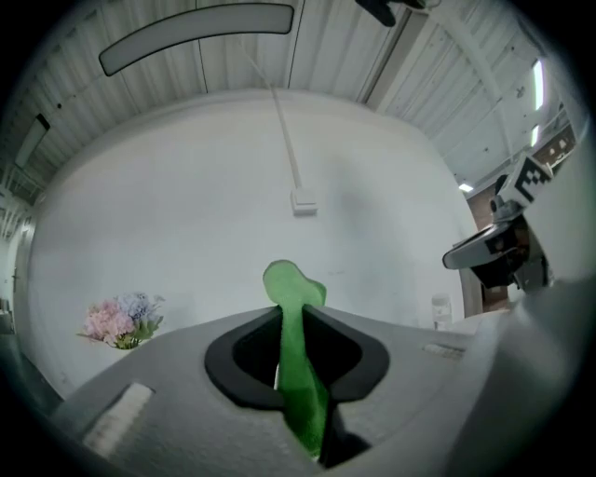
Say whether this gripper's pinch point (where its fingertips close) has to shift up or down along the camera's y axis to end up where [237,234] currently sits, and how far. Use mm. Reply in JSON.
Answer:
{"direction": "up", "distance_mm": 62}

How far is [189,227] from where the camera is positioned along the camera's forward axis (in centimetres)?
42.3

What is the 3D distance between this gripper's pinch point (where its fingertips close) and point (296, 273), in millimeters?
26

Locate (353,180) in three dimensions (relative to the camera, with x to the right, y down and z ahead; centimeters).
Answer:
(27.6, -27.2, 62.0)

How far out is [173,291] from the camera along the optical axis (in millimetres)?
351

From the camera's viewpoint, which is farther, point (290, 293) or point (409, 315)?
point (409, 315)

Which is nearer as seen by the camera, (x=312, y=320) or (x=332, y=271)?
(x=312, y=320)

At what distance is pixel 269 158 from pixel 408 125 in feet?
6.339

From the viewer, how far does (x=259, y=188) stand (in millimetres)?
514

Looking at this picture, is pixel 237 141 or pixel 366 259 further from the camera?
pixel 237 141

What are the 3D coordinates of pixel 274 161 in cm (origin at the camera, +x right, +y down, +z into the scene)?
(-9.4, -33.0, 56.9)

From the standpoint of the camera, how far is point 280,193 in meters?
0.524

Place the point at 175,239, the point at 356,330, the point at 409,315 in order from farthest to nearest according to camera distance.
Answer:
1. the point at 409,315
2. the point at 175,239
3. the point at 356,330

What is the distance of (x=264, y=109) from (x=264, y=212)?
0.766 metres

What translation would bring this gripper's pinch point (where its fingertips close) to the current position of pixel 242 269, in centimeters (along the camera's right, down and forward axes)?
(-17.3, 4.8, 30.6)

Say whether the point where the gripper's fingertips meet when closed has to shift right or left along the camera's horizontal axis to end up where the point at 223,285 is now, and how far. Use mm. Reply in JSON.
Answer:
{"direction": "left", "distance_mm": 230}

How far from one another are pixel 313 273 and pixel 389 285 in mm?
327

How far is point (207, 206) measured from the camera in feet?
1.501

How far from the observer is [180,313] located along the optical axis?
0.334 m

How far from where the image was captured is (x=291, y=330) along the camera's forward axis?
0.323ft

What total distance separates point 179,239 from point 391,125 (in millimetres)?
1848

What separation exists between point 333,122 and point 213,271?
42.61 inches

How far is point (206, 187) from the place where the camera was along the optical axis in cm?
47.9

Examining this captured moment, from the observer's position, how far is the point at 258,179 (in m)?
0.527

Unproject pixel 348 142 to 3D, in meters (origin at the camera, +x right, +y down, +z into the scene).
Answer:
(0.318, -0.571, 0.722)

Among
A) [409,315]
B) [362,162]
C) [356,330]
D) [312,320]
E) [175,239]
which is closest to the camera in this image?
[356,330]

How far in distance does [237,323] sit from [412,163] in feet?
4.428
